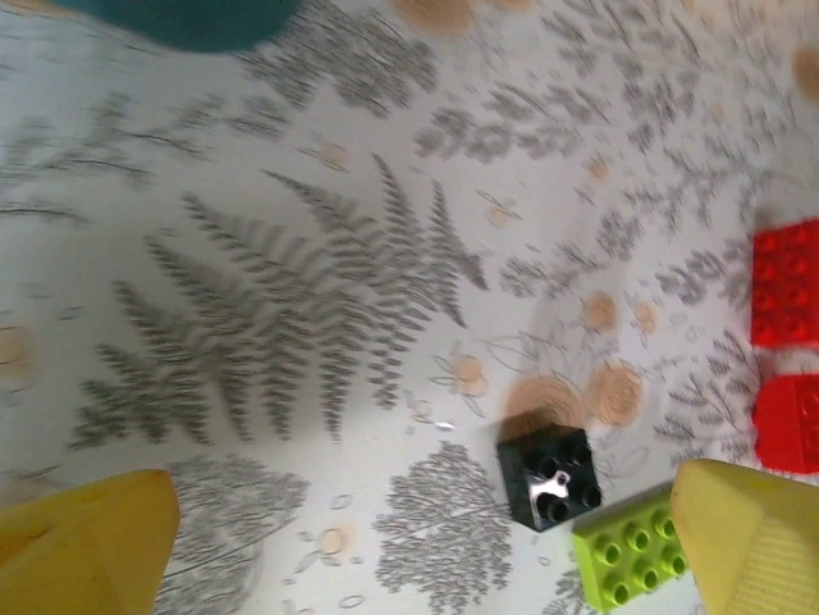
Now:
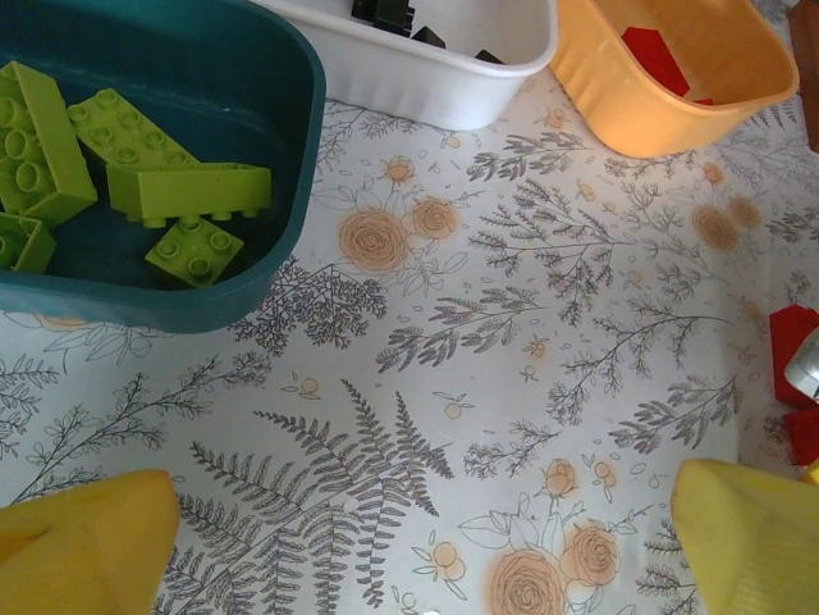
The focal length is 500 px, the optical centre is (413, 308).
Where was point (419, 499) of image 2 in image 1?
[446, 305]
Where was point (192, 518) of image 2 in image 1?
[184, 279]
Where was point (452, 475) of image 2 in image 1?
[486, 287]
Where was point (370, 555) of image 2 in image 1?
[385, 355]
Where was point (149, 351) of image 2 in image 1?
[134, 68]
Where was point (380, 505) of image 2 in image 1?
[403, 304]
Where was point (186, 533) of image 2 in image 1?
[174, 297]
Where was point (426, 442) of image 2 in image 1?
[463, 246]
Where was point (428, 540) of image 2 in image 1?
[451, 350]
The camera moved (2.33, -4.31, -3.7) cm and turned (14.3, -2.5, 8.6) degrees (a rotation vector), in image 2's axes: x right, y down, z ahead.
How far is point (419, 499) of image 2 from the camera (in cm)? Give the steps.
Same point in image 1: (446, 305)
Lens distortion: small
With the camera's turn undone = (446, 305) rotated by (-14.3, 2.5, -8.6) degrees = (478, 425)
Disparity in y = 425 - 499 = -74 px
Pixels from centre = 425 - 308 = 117 px
Depth = (focal length * move down - pixels from centre * move ahead) / disparity = (500 * (-4.31) - 117 * (-3.7)) / (-74) = (-2155 - (-432.9)) / (-74) = -1722.1 / (-74) = 23.3 cm
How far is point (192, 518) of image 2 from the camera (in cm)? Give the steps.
Same point in image 1: (184, 279)
Lens distortion: small
With the camera's turn undone = (184, 279) rotated by (-14.3, 2.5, -8.6) degrees = (212, 438)
Disparity in y = 438 - 518 = -80 px
Pixels from centre = 438 - 308 = 130 px
Depth = (focal length * move down - pixels from centre * move ahead) / disparity = (500 * (-4.31) - 130 * (-3.7)) / (-80) = (-2155 - (-481)) / (-80) = -1674 / (-80) = 20.9 cm
